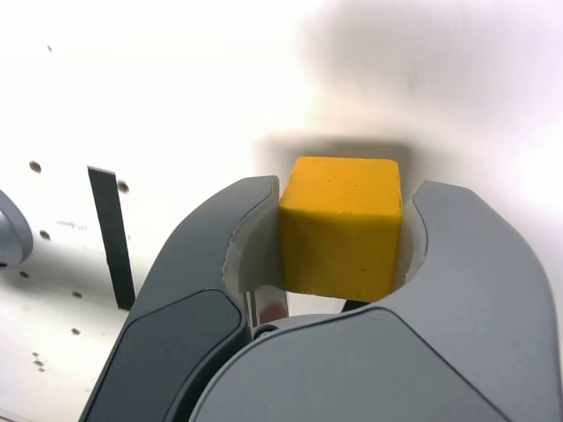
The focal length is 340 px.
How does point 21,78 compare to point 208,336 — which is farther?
point 21,78

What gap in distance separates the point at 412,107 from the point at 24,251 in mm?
308

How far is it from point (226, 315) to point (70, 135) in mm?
200

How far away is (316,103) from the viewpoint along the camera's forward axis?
174 mm

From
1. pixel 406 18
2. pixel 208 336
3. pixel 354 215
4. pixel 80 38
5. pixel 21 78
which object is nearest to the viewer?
pixel 208 336

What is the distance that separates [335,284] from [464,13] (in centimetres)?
12.4

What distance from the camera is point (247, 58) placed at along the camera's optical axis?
16.8 cm

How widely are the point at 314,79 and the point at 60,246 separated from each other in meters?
0.244

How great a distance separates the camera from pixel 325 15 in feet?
0.496

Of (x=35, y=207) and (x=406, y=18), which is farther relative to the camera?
(x=35, y=207)

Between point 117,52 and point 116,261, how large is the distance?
0.165 m

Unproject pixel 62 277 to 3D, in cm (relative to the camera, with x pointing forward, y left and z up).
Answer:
(30.2, 19.3, -5.8)

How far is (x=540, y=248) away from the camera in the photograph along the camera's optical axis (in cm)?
19.7

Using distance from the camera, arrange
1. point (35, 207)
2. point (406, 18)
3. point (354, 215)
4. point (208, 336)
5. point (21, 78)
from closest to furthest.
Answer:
point (208, 336) < point (354, 215) < point (406, 18) < point (21, 78) < point (35, 207)

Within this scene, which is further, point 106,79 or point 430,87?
point 106,79

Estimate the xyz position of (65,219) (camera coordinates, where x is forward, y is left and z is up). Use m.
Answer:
(0.259, 0.162, -0.006)

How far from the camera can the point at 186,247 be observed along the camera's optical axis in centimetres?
8.7

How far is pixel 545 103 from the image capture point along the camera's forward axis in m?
0.155

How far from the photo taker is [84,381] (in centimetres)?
41.9

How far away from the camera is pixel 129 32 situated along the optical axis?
17.1 cm

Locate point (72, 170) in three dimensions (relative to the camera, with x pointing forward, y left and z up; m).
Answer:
(0.230, 0.139, 0.027)

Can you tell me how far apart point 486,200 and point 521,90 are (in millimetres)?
59

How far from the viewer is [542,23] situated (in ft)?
0.455
